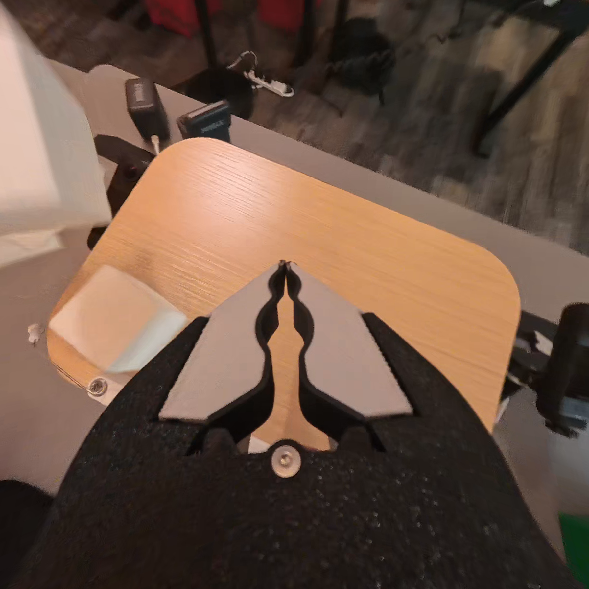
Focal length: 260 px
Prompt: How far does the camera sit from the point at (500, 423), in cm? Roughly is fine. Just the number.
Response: 38

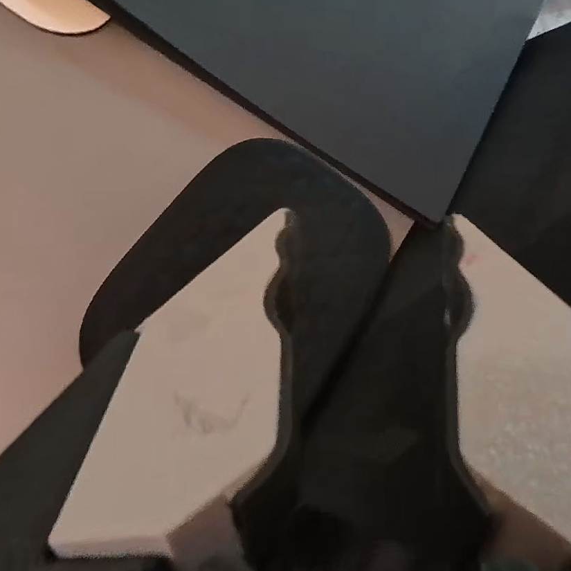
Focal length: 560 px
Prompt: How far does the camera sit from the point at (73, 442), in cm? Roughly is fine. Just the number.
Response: 8

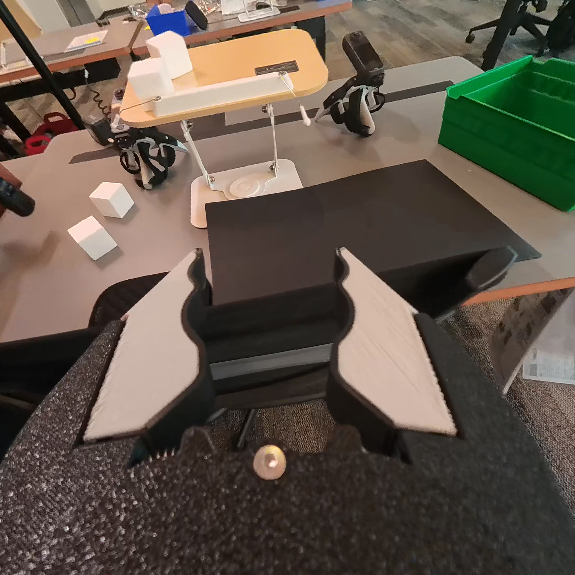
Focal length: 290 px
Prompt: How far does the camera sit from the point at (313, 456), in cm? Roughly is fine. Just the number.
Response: 5

